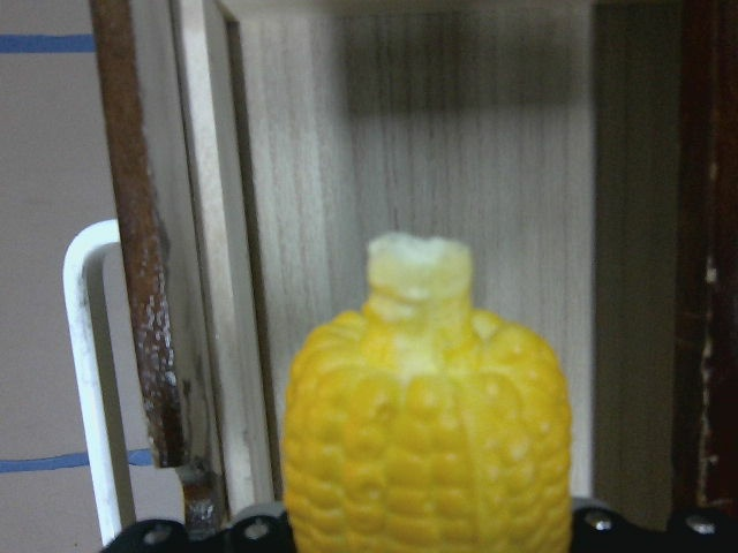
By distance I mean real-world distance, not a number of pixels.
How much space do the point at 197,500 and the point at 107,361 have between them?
0.060 metres

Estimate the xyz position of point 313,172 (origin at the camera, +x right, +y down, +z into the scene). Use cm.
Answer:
(-2.3, -4.1, 20.5)

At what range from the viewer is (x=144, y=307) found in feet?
0.438

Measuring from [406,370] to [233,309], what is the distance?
7.4 cm

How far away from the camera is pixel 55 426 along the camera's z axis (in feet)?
1.054

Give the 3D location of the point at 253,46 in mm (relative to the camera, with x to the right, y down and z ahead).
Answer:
(-43, -84, 194)

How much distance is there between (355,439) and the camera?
10.6 centimetres

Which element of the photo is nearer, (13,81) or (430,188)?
(430,188)

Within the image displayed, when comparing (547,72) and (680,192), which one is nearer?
(680,192)

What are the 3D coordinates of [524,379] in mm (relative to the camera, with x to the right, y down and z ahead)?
(32, 21, 113)

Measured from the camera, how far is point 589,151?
0.207m

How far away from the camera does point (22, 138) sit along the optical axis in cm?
30.0

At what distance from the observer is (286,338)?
8.32 inches

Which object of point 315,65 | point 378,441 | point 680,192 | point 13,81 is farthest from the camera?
point 13,81

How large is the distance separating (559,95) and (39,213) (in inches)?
11.16

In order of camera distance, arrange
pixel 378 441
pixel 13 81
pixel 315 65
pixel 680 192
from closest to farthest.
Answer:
pixel 378 441 < pixel 680 192 < pixel 315 65 < pixel 13 81

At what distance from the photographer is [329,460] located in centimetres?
10.8

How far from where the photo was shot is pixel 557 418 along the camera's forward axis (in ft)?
0.371

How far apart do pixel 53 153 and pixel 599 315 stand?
29.9 cm

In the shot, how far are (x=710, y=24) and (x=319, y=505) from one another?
0.444 ft

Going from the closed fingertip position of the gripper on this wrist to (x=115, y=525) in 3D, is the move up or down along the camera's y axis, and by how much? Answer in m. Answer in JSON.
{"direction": "down", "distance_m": 0.025}

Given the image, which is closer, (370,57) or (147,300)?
(147,300)

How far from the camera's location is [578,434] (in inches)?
9.10

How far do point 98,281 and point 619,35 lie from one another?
20.5 centimetres

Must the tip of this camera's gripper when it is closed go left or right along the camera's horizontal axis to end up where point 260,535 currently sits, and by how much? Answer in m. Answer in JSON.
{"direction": "left", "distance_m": 0.037}

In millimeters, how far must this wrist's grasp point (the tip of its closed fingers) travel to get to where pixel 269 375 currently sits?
76

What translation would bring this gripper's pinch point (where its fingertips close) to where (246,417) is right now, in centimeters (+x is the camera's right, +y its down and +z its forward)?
(-5.3, -1.3, 1.1)
